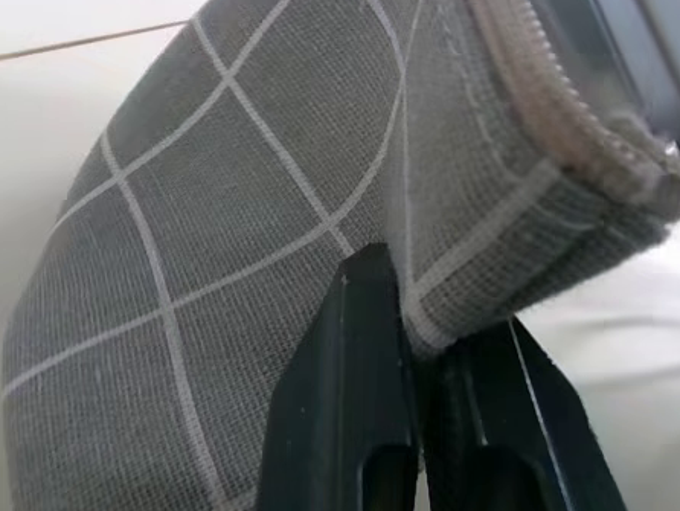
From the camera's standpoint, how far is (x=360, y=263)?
0.078m

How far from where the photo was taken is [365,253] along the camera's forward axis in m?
0.081

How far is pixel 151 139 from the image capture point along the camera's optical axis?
0.136 meters

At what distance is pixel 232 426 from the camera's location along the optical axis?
0.088m

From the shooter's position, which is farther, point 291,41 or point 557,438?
point 291,41

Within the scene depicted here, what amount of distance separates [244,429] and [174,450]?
1.1cm

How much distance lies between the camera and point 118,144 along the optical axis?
0.144m

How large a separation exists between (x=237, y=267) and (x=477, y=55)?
0.201 ft

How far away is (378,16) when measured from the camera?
104mm

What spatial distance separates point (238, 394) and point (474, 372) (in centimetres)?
4.2

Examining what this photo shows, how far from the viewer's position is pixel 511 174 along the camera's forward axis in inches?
2.21

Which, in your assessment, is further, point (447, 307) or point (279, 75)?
point (279, 75)

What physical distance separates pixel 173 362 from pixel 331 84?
0.057 m

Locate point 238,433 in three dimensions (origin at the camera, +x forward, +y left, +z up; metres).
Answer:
(0.087, 0.014, -0.025)

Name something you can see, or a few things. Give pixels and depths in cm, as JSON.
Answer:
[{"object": "grey plaid pouch", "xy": [253, 255], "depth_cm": 10.7}]

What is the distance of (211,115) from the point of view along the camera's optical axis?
0.127 meters

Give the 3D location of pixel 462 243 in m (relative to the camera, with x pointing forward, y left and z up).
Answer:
(0.062, -0.013, 0.001)

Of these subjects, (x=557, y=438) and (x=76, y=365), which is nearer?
(x=557, y=438)
